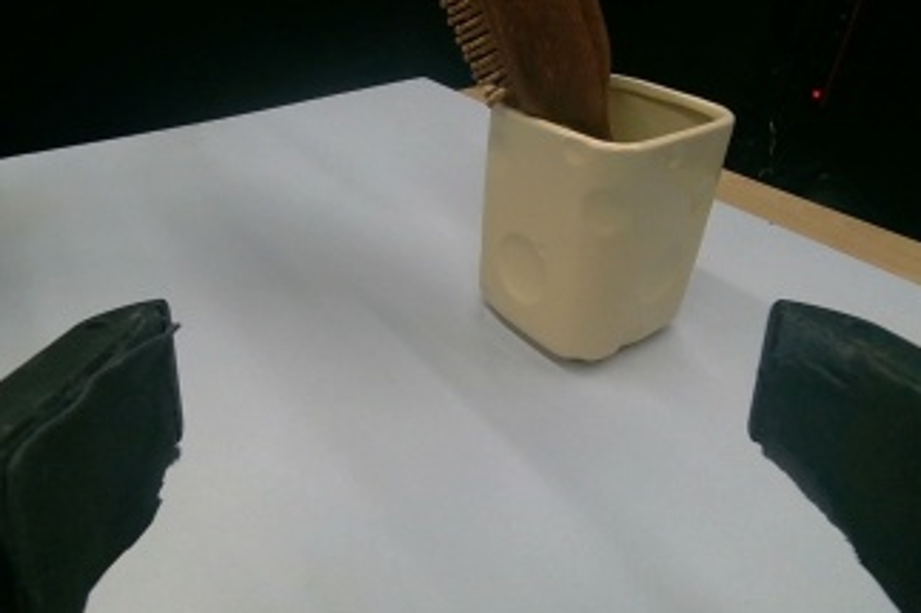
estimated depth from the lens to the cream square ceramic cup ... 24 centimeters
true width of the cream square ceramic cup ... 10 centimeters
